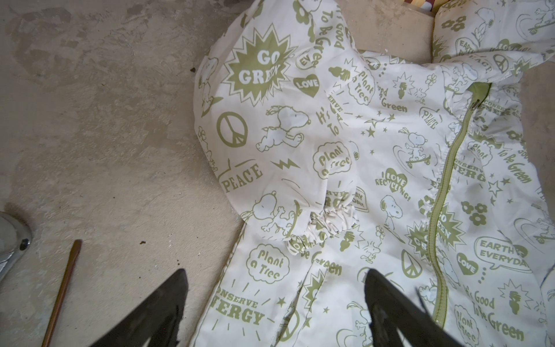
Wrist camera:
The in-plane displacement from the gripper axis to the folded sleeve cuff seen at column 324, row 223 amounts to 5.0 centimetres to the right and 4.7 centimetres down.
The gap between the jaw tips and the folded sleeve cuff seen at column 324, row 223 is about 11.6 centimetres.
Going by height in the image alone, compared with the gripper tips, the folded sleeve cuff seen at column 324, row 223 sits higher.
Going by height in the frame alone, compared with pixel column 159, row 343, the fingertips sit higher.
